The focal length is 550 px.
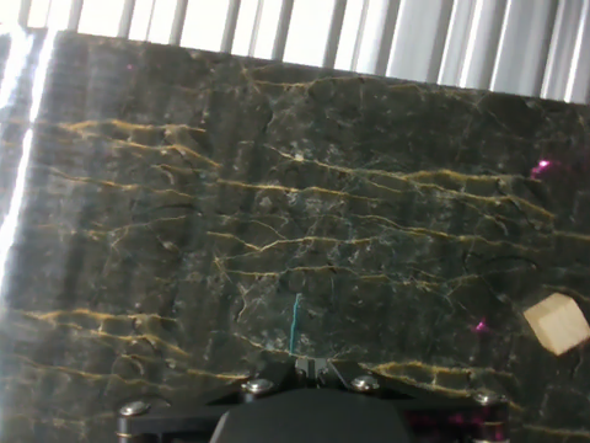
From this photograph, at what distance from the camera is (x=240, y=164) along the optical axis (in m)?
0.413

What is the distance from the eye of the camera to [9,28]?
0.428 m

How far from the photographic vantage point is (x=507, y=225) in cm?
40.1

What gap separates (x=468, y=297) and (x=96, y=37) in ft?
1.104

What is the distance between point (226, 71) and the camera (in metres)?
0.414

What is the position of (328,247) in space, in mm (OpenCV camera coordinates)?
(25, 20, 409)

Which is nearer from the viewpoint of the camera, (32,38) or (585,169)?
(585,169)

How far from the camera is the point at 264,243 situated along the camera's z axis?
413 mm

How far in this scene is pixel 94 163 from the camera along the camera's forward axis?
422 mm

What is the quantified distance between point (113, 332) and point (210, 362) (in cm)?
7.5

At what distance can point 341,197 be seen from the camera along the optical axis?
40.9 centimetres

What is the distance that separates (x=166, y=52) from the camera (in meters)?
0.417

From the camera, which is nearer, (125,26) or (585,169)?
(585,169)

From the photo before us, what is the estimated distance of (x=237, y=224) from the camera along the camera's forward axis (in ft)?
1.357

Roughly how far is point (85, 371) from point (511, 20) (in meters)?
0.408

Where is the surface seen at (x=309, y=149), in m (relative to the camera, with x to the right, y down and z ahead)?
(0.010, -0.053, 0.410)

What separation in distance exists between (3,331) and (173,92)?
0.716ft

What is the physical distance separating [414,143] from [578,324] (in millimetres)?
168

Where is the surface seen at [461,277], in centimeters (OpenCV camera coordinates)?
(12.2, 4.1, 40.3)

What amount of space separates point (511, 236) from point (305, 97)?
18.3cm
